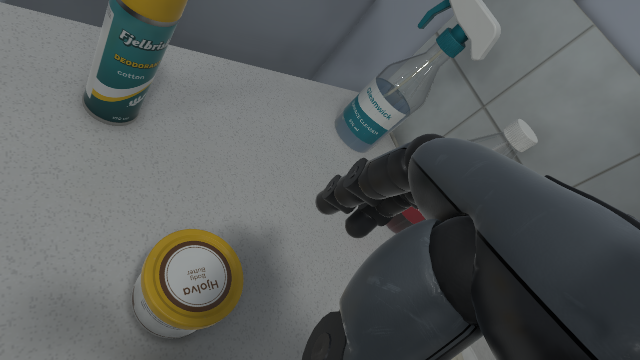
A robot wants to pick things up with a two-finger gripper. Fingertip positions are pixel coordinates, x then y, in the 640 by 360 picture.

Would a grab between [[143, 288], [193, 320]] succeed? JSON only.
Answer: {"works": false, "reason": "too_narrow"}

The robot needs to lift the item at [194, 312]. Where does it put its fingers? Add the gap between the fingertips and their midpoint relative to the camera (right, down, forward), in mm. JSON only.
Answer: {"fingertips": [[138, 245], [223, 331]], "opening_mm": 90, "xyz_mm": [-103, 82, 279]}

